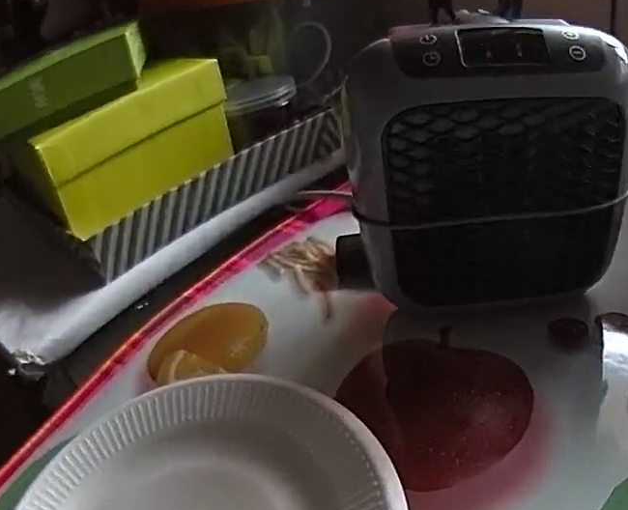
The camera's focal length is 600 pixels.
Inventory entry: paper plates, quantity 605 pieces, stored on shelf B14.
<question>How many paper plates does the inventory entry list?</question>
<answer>605 pieces</answer>
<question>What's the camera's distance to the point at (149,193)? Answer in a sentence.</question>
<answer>The camera sees the point at (149,193) at a depth of 17.6 inches.</answer>
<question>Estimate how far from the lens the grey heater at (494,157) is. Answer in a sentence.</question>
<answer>Seen from the camera, the grey heater at (494,157) lies at a depth of 8.6 inches.</answer>
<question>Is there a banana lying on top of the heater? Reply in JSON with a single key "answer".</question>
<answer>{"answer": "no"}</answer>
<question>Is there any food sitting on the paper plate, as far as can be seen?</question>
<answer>No, it looks empty</answer>
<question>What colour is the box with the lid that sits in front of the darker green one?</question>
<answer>Bright yellow-green</answer>
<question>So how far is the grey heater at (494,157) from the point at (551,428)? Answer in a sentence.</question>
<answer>A string stretched from the grey heater at (494,157) to the point at (551,428) would measure 4.2 inches.</answer>
